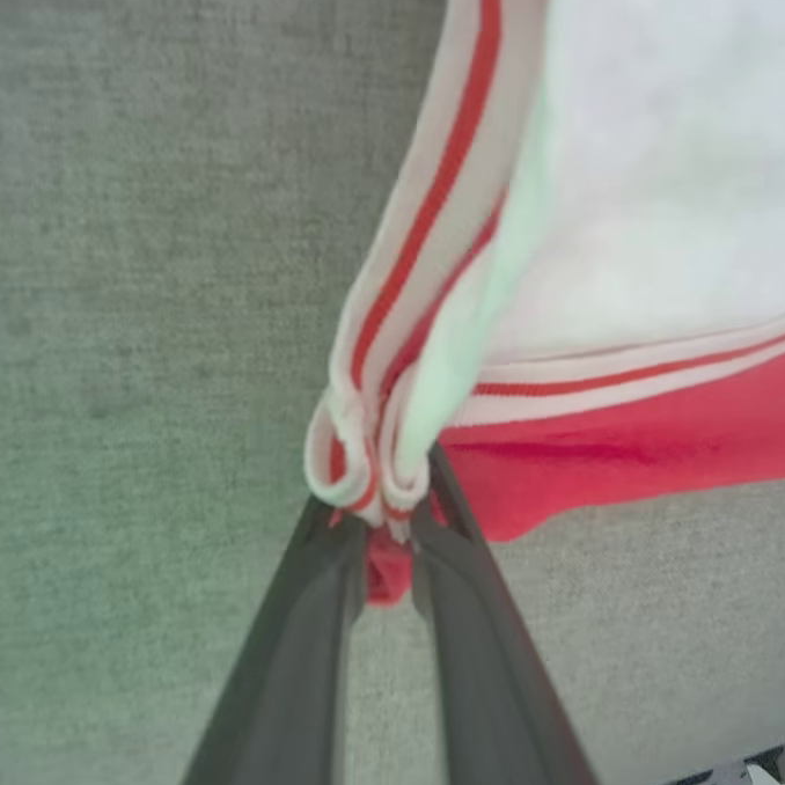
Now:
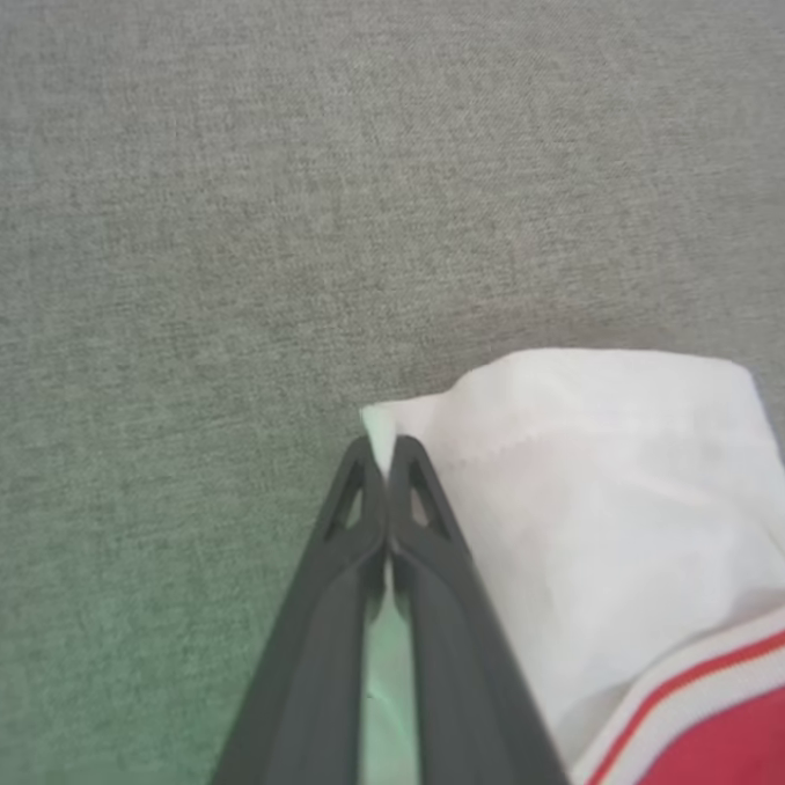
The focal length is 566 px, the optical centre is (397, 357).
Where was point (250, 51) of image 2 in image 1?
out of view
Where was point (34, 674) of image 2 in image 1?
out of view
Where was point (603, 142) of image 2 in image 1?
out of view
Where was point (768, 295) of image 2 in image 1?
out of view
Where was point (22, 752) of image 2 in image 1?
out of view
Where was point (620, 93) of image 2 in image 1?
out of view
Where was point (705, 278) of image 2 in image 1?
out of view
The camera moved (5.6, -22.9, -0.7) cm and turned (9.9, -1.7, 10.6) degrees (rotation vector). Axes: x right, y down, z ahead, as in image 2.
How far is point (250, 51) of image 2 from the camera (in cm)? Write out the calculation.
In image 1: out of view, so can't triangulate
Estimated depth ≈ 14.3 cm
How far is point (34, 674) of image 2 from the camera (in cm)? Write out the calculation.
In image 1: out of view, so can't triangulate
Estimated depth ≈ 11.2 cm
